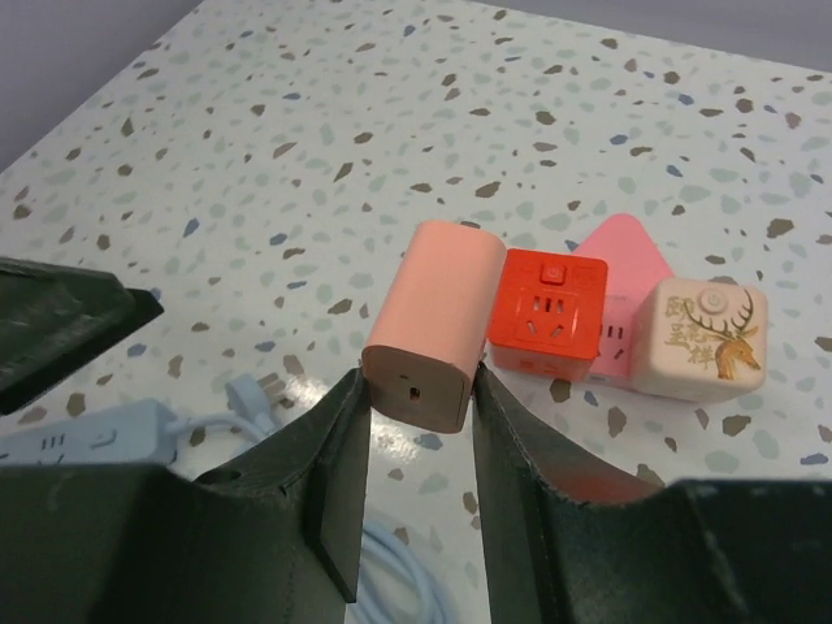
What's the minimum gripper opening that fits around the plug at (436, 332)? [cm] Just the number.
2.6
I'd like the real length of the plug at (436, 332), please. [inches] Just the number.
2.2
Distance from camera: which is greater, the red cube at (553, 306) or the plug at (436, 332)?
red cube
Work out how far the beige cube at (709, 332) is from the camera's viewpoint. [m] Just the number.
0.263
